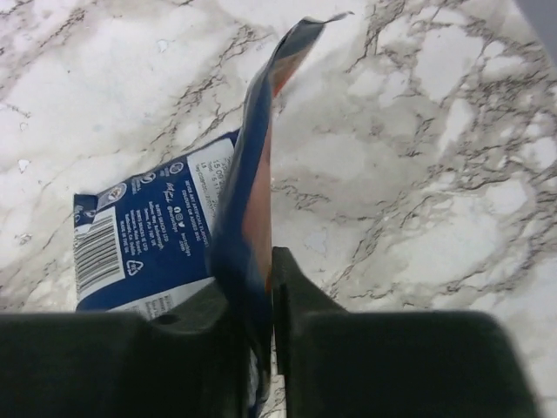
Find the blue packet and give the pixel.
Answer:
(248, 174)

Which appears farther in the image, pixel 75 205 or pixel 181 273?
pixel 75 205

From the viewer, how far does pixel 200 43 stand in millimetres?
203

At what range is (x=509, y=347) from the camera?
32 mm

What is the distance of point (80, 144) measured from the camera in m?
0.19

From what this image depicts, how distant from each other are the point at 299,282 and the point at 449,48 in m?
0.21

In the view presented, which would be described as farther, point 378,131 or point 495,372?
point 378,131

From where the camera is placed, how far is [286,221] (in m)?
0.21

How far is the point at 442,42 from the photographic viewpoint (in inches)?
8.97

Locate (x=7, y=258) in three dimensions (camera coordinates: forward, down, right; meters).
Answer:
(0.185, 0.026, -0.149)

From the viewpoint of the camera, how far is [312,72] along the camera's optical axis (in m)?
0.21

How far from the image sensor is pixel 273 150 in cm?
20.9

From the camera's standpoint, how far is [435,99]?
0.23m

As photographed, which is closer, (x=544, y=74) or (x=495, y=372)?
(x=495, y=372)

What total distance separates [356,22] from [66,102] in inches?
7.15

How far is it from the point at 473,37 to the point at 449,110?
54 mm

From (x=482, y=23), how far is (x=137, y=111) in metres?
0.24

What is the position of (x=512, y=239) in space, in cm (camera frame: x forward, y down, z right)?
(23.5, 2.0, 16.1)
